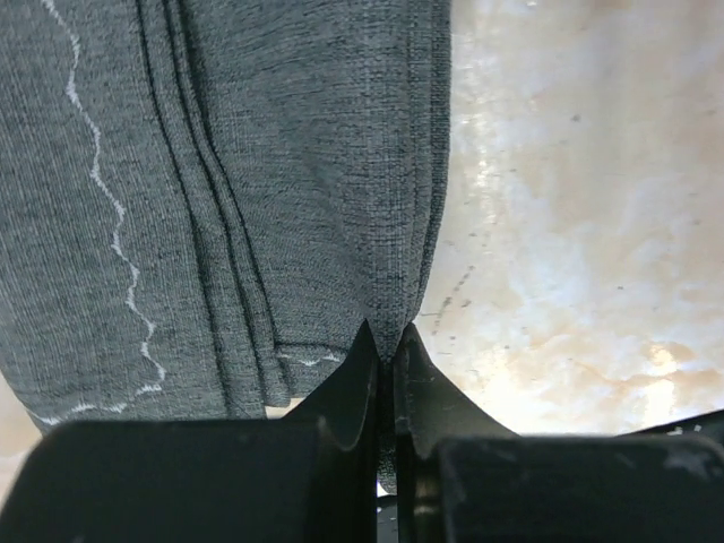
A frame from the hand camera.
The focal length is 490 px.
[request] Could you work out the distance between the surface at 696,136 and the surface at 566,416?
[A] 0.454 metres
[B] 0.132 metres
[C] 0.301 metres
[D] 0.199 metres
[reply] [B] 0.132 metres
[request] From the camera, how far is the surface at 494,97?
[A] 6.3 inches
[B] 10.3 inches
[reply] [A] 6.3 inches
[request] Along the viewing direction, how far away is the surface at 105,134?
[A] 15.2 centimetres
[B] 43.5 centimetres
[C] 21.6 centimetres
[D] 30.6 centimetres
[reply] [A] 15.2 centimetres
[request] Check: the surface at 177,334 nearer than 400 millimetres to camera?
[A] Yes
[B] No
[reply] [A] Yes
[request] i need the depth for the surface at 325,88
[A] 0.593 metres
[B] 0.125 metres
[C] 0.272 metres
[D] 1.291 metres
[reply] [B] 0.125 metres
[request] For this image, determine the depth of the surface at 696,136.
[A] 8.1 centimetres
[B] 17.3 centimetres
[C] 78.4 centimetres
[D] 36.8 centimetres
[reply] [B] 17.3 centimetres
